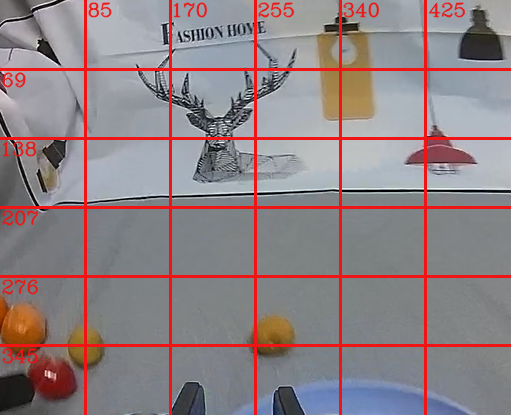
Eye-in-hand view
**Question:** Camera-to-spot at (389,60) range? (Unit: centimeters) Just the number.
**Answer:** 54.6

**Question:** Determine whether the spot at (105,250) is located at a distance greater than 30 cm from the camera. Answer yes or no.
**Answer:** yes

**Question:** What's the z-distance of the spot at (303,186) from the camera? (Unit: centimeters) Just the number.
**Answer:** 50.2

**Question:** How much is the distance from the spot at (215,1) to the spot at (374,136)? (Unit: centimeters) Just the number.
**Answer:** 25.6

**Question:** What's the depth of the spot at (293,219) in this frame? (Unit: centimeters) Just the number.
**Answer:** 45.0

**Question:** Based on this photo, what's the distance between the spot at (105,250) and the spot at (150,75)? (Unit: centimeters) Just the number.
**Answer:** 25.2

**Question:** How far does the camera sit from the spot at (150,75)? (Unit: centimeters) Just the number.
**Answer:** 58.4

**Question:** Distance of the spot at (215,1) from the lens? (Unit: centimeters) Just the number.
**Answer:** 56.5

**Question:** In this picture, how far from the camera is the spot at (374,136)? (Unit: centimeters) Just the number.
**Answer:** 54.9

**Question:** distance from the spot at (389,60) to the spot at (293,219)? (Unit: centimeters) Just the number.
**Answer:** 24.7

